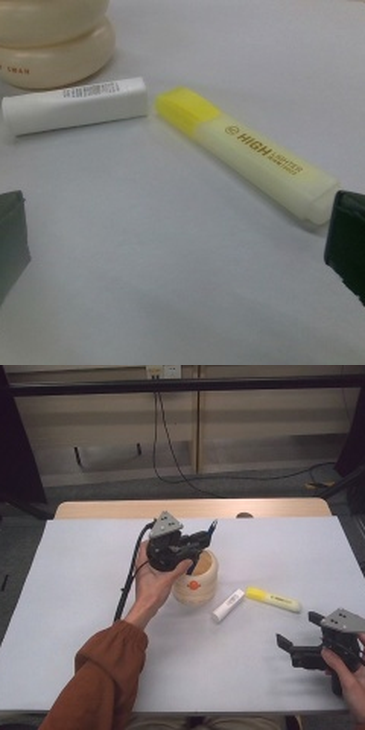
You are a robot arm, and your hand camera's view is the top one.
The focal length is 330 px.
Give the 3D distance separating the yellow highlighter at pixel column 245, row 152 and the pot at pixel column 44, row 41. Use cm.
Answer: ~15.2 centimetres
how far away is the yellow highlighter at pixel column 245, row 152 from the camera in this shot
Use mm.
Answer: The camera is 165 millimetres from the yellow highlighter at pixel column 245, row 152.
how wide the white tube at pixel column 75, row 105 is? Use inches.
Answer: Around 0.9 inches across.
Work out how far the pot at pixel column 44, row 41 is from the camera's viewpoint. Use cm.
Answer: Roughly 22.0 centimetres.
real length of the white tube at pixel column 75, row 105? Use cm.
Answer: I'd put the white tube at pixel column 75, row 105 at 8.7 centimetres.
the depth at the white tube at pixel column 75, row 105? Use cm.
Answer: Roughly 19.9 centimetres from the viewpoint.
